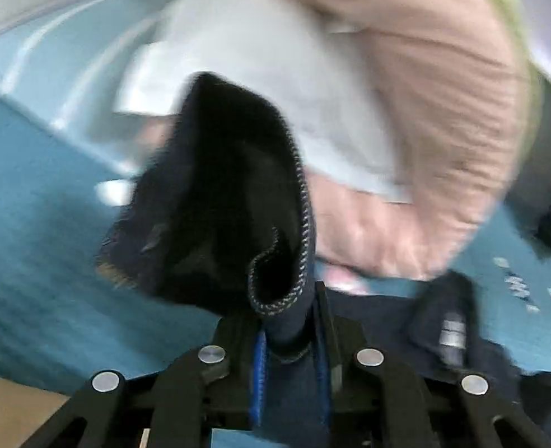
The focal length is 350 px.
depth from camera for the point at [234, 441]
A) 27.9 cm
B) 16.9 cm
Answer: A
Quick one: the point at [91, 326] nearer the lens than the point at [306, 152]?
A) Yes
B) No
Answer: A
What's the depth to the point at [234, 441]?
A) 19.0 cm
B) 13.0 cm
C) 40.9 cm
D) 27.9 cm
Answer: D
From this vantage point, how far off is the point at [97, 283]?
A) 31.0 cm
B) 15.1 cm
Answer: A
